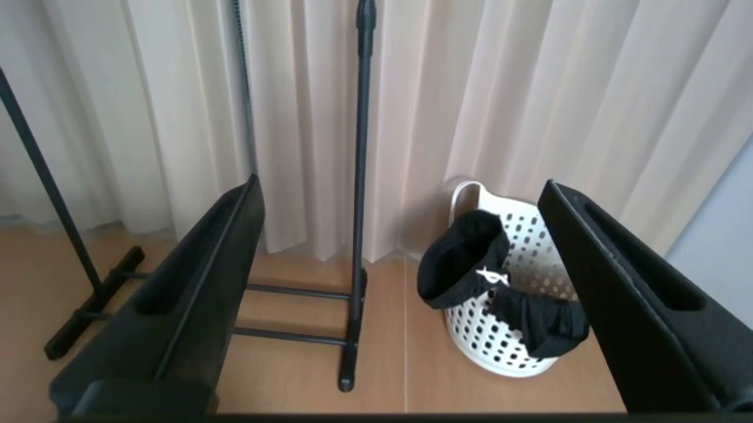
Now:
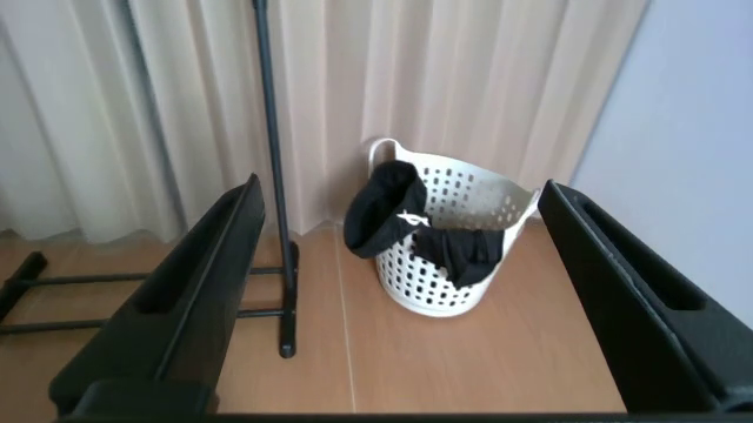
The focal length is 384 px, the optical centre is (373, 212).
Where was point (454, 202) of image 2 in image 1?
[535, 252]
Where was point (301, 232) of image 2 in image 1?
[372, 259]
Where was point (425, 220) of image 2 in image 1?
[504, 278]
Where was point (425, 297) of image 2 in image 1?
[493, 354]
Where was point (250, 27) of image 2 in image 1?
[349, 60]
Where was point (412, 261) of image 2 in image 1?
[484, 316]
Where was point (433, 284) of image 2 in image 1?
[504, 344]
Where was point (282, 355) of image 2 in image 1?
[341, 388]
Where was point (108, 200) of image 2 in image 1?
[200, 206]
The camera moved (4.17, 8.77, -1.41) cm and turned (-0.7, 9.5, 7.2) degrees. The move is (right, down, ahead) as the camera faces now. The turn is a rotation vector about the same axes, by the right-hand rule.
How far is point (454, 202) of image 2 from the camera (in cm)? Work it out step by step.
In image 1: (535, 252)
Lens distortion: small
With the camera's turn undone = (535, 252) rotated by (0.7, -9.5, -7.2) degrees = (468, 230)
Disparity in y = 230 - 202 = 28 px
Pixels from centre = 230 - 212 = 18 px
Depth = (focal length * move down - pixels from centre * move ahead) / disparity = (384 * 8.77 - 18 * (-1.41)) / 28 = (3367.68 - (-25.38)) / 28 = 3393.06 / 28 = 121.2 cm
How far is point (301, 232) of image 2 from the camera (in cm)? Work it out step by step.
In image 1: (372, 259)
Lens distortion: small
With the camera's turn undone = (372, 259) rotated by (0.7, -9.5, -7.2) degrees = (314, 259)
Disparity in y = 259 - 232 = 27 px
Pixels from centre = 259 - 212 = 47 px
Depth = (focal length * move down - pixels from centre * move ahead) / disparity = (384 * 8.77 - 47 * (-1.41)) / 27 = (3367.68 - (-66.27)) / 27 = 3433.95 / 27 = 127.2 cm
